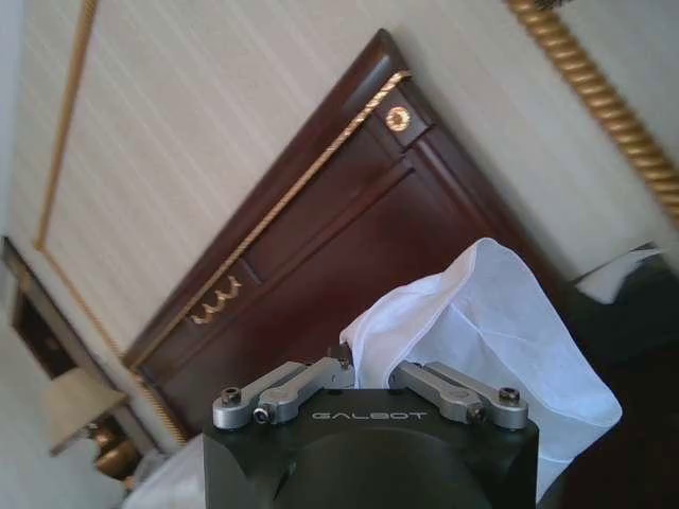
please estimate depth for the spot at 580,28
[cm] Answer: ~64.0 cm
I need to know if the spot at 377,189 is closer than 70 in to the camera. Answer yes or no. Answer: yes
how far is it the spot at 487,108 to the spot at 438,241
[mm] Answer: ~274 mm
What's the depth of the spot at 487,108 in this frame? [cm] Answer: ~78.2 cm
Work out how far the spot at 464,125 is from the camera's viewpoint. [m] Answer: ~0.820 m
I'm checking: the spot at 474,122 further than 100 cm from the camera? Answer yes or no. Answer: no
